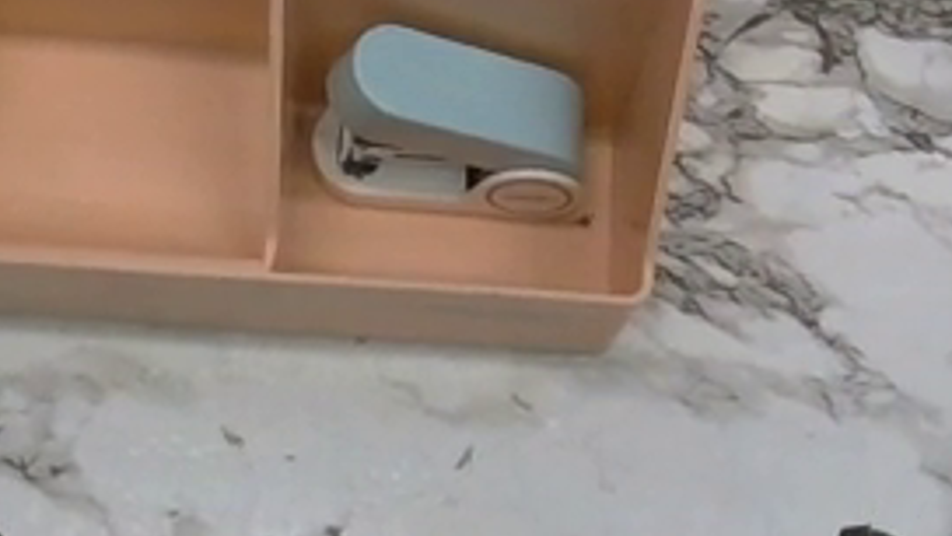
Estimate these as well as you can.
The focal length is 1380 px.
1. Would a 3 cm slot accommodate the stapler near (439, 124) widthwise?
no
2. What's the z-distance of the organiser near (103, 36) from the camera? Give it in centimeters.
The organiser near (103, 36) sits about 31.6 cm away.
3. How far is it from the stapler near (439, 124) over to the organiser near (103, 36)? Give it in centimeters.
8.3 cm
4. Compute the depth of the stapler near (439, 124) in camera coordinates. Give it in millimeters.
Depth: 301 mm.
